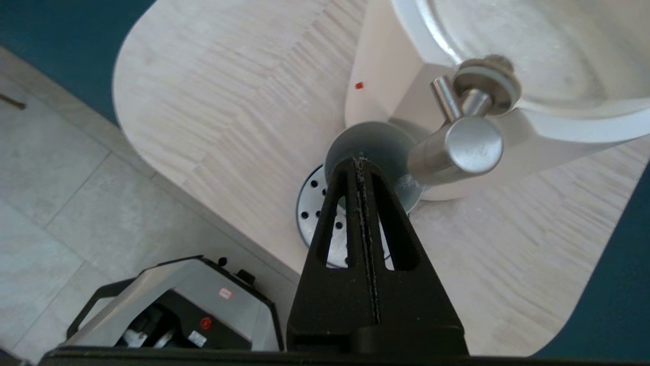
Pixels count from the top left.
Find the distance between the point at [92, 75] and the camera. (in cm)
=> It's roughly 69.8 centimeters from the lens.
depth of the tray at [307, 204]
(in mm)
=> 336 millimeters.
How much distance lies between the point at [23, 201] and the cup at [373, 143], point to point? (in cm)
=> It comes to 147.3 centimeters.
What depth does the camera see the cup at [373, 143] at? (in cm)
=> 23.6 centimeters.
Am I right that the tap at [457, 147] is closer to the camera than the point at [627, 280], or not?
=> Yes
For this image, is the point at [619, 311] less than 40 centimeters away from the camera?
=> No
